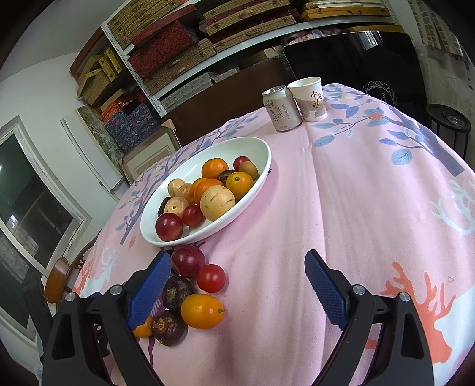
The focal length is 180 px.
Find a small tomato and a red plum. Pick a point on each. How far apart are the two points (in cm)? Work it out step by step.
Small tomato: pixel (211, 278), depth ≈ 16.6 cm
Red plum: pixel (188, 260), depth ≈ 18.5 cm
Difference in the image plane ≈ 3.0 cm
Depth difference = 18.5 − 16.6 = 1.9 cm
Distance = √(difference in the image plane² + depth difference²) = √(3.0² + 1.9²) = 3.6 cm
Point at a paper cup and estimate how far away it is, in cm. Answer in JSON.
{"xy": [309, 99], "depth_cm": 29.2}
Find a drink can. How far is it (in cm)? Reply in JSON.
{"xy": [281, 108], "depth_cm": 32.3}
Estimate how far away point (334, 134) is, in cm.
25.7
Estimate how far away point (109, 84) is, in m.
0.979
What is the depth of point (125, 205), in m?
0.528
